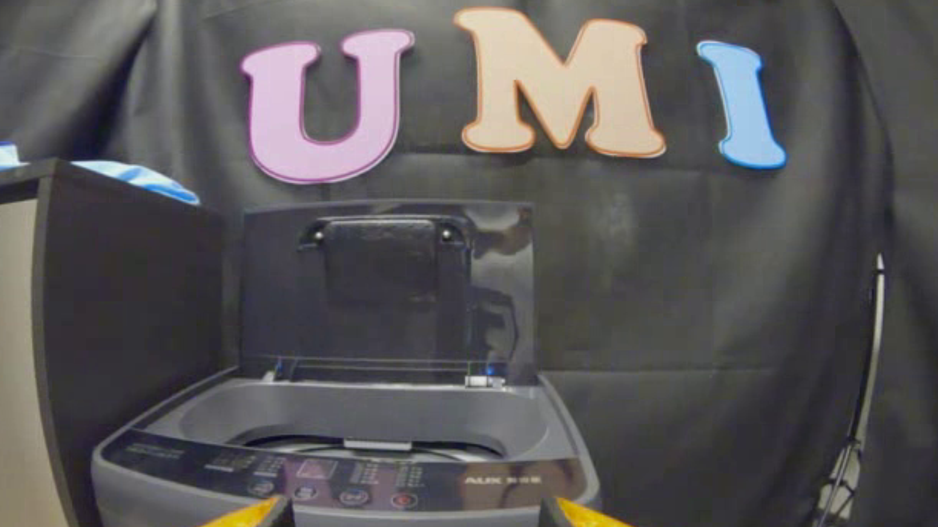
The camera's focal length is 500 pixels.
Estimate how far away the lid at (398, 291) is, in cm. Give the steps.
Physical size ~ 33.7 cm
Edges: (241, 289), (531, 294)
Size in the image = sqrt((531 - 241)**2 + (294 - 289)**2) = 290 px
Depth = focal length * physical size / size in the image = 500 * 33.7 / 290 = 58.1 cm
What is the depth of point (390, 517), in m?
0.25
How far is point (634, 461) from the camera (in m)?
0.72
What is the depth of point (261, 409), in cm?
52.2
